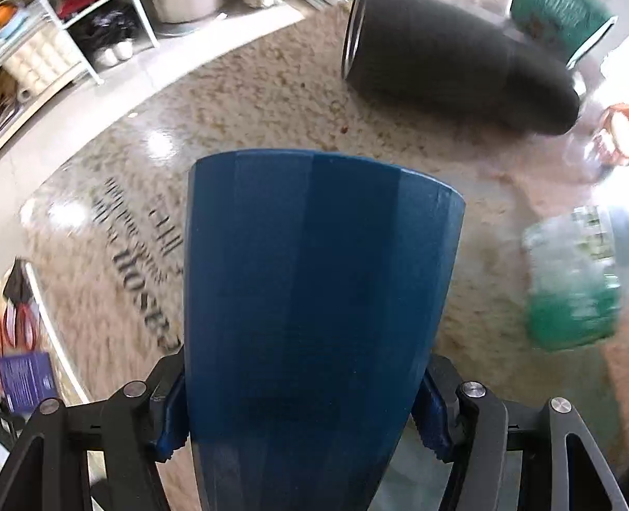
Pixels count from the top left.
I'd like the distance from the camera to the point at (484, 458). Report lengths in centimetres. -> Close to 5 cm.
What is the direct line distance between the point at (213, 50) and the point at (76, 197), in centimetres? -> Estimated: 123 cm.
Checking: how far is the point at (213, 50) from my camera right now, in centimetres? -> The depth is 108 cm.
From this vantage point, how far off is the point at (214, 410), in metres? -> 0.06 m.
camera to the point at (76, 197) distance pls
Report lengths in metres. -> 0.18 m, roughly.
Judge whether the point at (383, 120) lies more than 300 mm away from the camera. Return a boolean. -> false
